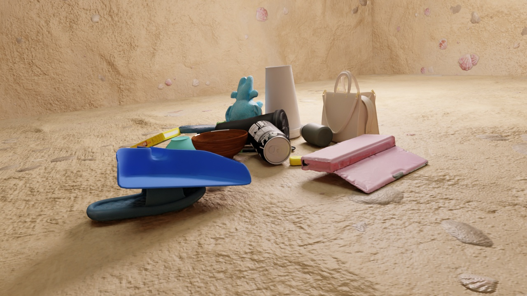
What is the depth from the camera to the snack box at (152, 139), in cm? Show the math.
Edge pixels: (131, 147), (178, 127)
Physical size across the view ≈ 15.6 cm
Size in the image = √((178 - 131)² + (147 - 127)²) = 51 px
Focal length ≈ 380 px
Depth = focal length × physical size / size in the image = 380 × 15.6 / 51 = 116.2 cm
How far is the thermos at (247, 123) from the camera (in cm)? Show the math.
Edge pixels: (215, 125), (289, 131)
Physical size across the view ≈ 21.7 cm
Size in the image = √((289 - 215)² + (131 - 125)²) = 74 px
Depth = focal length × physical size / size in the image = 380 × 21.7 / 74 = 111.4 cm
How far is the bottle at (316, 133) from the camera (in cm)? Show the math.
Edge pixels: (300, 133), (333, 133)
Physical size across the view ≈ 9.2 cm
Size in the image = 333 - 300 = 33 px
Depth = focal length × physical size / size in the image = 380 × 9.2 / 33 = 105.9 cm
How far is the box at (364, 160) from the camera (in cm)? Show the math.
Edge pixels: (301, 167), (427, 161)
Physical size across the view ≈ 26.9 cm
Size in the image = √((427 - 301)² + (167 - 161)²) = 126 px
Depth = focal length × physical size / size in the image = 380 × 26.9 / 126 = 81.1 cm
